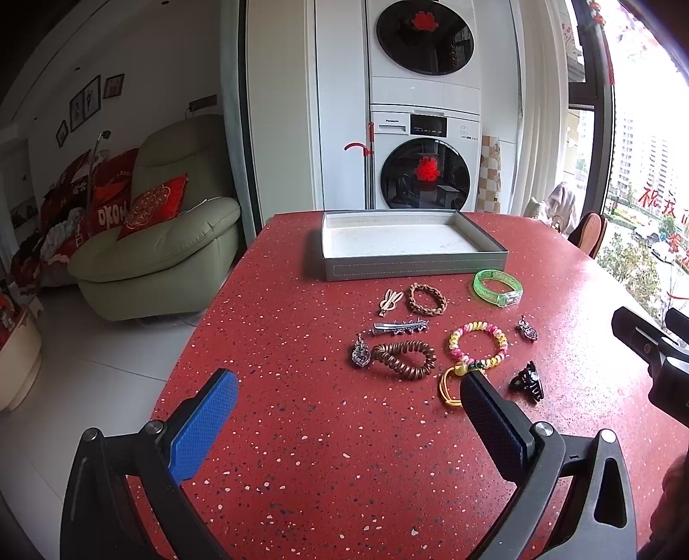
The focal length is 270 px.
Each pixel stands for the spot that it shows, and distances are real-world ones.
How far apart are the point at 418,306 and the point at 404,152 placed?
1.16 m

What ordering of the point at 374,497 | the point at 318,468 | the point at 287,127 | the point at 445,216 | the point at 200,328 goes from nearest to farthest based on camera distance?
1. the point at 374,497
2. the point at 318,468
3. the point at 200,328
4. the point at 445,216
5. the point at 287,127

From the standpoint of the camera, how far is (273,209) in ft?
3.67

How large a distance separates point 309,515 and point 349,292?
0.861ft

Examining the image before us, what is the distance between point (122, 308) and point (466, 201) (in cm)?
185.7

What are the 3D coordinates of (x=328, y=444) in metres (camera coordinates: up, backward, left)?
(-0.114, -0.180, 0.014)

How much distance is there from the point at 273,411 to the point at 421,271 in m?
0.26

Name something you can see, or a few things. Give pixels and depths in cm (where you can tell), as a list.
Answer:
- red speckled table (302, 431): 19.0 cm
- shallow grey tray (414, 264): 35.5 cm
- silver bar (401, 328): 27.5 cm
- brown coil (403, 359)
- brown braid (426, 298): 32.6 cm
- pendants (360, 354): 25.0 cm

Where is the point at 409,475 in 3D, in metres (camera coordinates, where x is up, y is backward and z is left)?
(-0.129, -0.154, -0.044)

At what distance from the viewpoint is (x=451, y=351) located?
0.25 meters

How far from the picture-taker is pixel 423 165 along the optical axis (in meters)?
1.21

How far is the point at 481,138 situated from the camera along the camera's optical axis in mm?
1095

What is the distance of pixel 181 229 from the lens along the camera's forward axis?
837 millimetres

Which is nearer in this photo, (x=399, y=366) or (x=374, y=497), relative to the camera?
(x=374, y=497)

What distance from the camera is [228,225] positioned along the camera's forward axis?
989 mm

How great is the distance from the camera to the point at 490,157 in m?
1.19

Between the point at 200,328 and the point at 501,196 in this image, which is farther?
the point at 501,196

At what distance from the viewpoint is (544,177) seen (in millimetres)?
930
